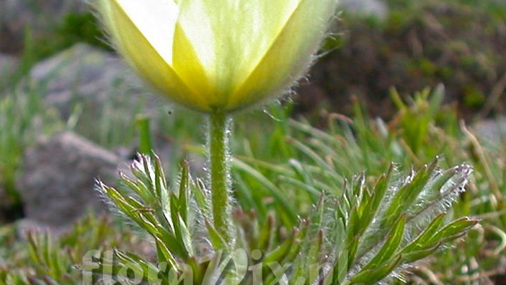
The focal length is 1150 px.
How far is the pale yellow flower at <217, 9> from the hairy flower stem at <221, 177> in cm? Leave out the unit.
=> 3.2
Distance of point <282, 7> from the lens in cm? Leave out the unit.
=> 19.6
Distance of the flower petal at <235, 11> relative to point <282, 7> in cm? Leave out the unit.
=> 0.8
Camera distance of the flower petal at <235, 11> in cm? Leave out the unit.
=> 19.4
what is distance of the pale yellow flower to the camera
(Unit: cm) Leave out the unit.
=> 19.3
